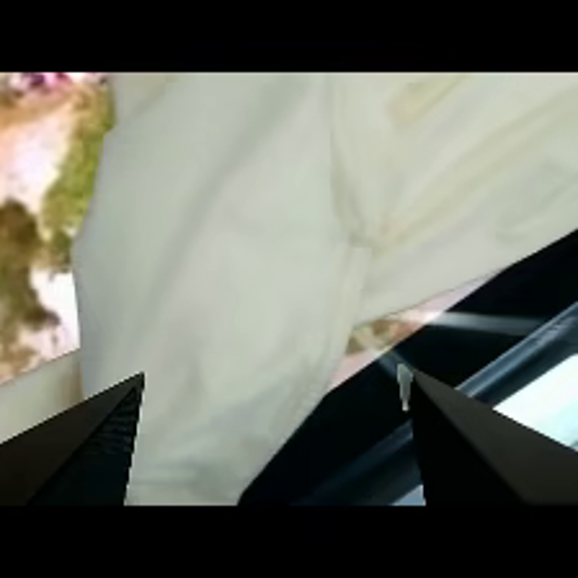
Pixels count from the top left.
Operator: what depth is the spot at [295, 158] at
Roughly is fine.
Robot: Approximately 29 centimetres.
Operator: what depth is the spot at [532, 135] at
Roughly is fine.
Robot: Approximately 31 centimetres.
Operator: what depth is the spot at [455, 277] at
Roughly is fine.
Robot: Approximately 32 centimetres.
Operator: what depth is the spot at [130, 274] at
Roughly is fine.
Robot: Approximately 28 centimetres.
